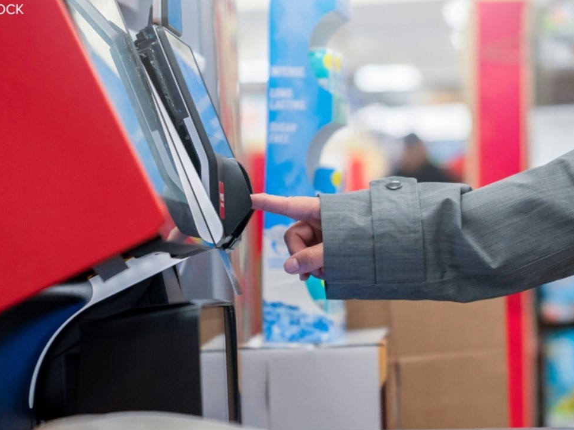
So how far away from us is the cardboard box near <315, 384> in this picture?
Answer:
About 182 cm.
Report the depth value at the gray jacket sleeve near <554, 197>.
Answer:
Looks like 128 cm.
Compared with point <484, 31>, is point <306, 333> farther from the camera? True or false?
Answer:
false
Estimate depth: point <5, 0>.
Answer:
It's about 95 cm away.
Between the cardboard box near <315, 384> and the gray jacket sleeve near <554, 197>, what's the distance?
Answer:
The distance is about 69 cm.
